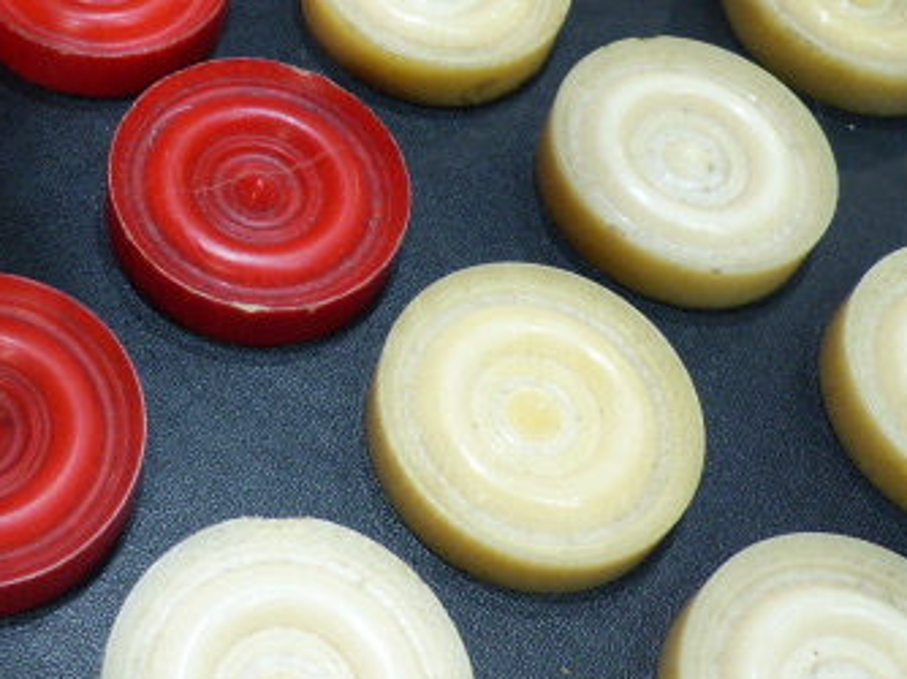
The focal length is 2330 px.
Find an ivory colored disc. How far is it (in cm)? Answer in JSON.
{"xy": [533, 427], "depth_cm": 21.5}
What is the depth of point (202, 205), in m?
0.226
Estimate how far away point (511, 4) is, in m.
0.244
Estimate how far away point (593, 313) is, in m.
0.222
